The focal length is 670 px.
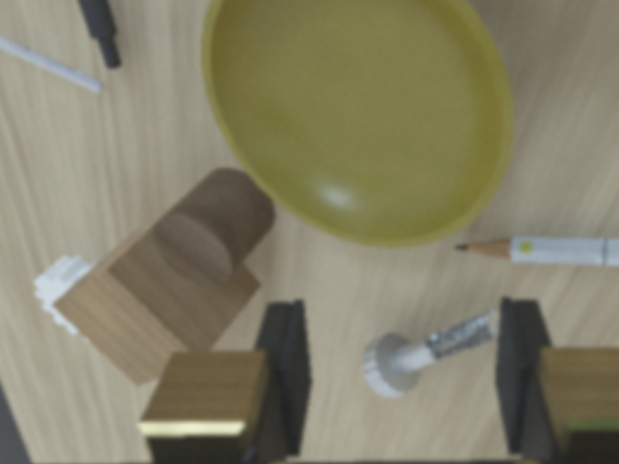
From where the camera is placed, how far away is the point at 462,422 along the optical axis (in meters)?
0.273

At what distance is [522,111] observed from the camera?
181mm

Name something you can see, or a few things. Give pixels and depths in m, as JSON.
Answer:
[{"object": "block", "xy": [149, 307], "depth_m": 0.243}, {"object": "bolt", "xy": [400, 362], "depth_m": 0.243}, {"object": "plug", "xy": [96, 15], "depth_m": 0.224}, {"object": "bowl", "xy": [357, 87], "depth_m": 0.198}, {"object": "cylinder", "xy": [213, 226], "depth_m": 0.226}, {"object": "hex key", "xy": [8, 46], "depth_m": 0.258}]

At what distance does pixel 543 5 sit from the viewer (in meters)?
0.163

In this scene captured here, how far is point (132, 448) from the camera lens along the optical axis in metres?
0.438

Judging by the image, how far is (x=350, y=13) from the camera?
7.31 inches

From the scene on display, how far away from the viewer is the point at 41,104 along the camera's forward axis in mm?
275

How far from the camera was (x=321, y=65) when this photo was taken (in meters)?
0.200

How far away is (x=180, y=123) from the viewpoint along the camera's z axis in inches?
9.69
